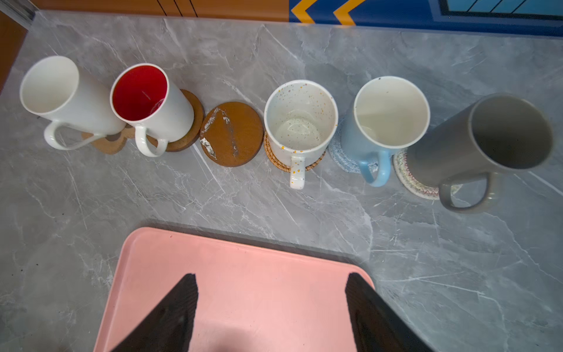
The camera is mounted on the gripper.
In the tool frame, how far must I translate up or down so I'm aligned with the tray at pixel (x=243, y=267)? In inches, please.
Down 6.7 inches.
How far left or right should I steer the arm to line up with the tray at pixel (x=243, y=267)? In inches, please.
Left 1.7 inches.
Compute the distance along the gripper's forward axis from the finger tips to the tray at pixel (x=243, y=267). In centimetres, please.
14.3 centimetres.
